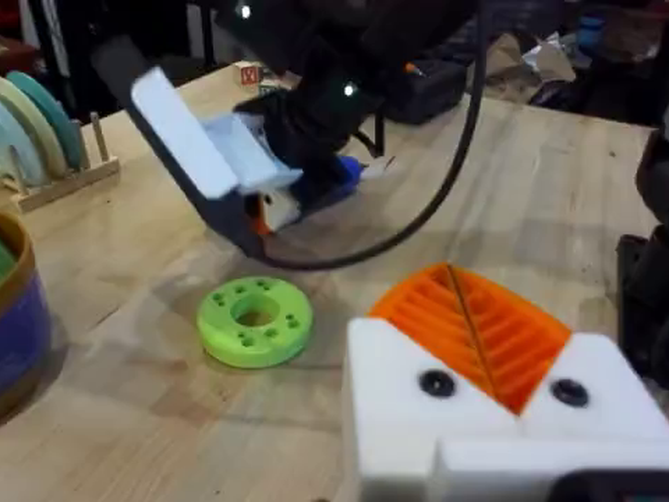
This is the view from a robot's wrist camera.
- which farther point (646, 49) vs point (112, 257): point (646, 49)
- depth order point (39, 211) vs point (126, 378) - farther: point (39, 211)
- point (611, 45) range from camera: 179.3cm
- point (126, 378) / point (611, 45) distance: 198.9cm
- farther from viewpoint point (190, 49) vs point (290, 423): point (190, 49)
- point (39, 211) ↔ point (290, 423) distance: 37.5cm
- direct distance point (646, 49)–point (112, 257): 194.0cm
